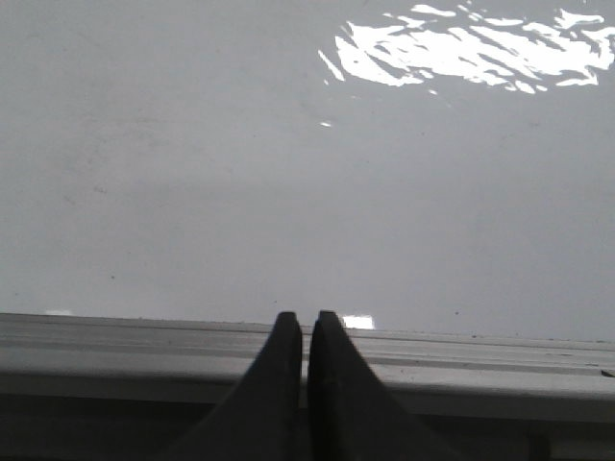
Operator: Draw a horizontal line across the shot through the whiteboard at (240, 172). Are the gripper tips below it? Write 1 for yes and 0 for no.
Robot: 1
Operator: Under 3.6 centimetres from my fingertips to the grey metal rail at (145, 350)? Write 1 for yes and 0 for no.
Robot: 0
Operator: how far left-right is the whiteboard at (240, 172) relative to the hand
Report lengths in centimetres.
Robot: Left 2.4 centimetres
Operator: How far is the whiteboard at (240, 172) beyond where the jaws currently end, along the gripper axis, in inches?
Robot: 2.9 inches
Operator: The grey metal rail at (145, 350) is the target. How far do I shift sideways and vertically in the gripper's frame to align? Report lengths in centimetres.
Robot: Left 5.5 centimetres / down 3.0 centimetres
